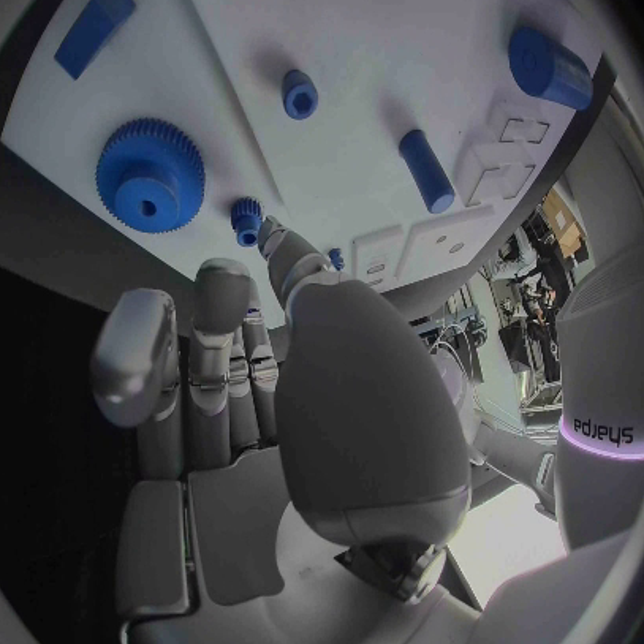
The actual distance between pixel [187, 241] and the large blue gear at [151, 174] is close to 7.3 centimetres.
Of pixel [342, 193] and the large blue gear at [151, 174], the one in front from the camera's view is the large blue gear at [151, 174].
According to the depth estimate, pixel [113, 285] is 14.5 centimetres from the camera.
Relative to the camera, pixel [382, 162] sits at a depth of 11.1 centimetres.
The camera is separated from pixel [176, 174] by 7.9 centimetres.
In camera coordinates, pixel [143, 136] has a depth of 5.7 centimetres.
